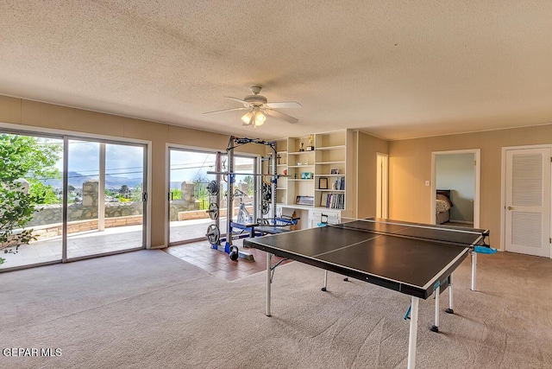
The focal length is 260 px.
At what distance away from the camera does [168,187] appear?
5.32m

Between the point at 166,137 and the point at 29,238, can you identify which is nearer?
the point at 29,238

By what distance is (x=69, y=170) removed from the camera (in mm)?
4211

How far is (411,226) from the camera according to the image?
3492mm

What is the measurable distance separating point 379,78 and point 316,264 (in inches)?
83.4

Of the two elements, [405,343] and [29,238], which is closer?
[405,343]

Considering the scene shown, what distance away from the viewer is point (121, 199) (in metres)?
4.78

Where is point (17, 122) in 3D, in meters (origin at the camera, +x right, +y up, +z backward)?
(-3.63, 0.87, -3.70)

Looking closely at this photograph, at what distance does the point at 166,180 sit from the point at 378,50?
442 centimetres

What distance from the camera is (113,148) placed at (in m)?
4.71

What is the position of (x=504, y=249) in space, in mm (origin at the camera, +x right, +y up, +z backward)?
(4442, -1259, -5137)

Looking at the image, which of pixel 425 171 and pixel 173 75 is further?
pixel 425 171

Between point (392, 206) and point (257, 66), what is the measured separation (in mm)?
5502

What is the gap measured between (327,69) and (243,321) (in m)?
2.57

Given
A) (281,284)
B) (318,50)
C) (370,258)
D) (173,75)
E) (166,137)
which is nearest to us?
(370,258)

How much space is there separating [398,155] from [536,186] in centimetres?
257

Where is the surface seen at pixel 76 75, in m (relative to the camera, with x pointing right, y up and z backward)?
(-2.18, 1.19, -2.89)

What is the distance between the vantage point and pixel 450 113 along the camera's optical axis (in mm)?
4160

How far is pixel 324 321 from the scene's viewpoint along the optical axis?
2.50m

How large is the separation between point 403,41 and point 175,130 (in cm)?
448

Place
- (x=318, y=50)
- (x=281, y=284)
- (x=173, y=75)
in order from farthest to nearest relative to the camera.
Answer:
1. (x=281, y=284)
2. (x=173, y=75)
3. (x=318, y=50)

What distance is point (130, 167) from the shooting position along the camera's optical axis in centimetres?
490

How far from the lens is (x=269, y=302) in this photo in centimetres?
257
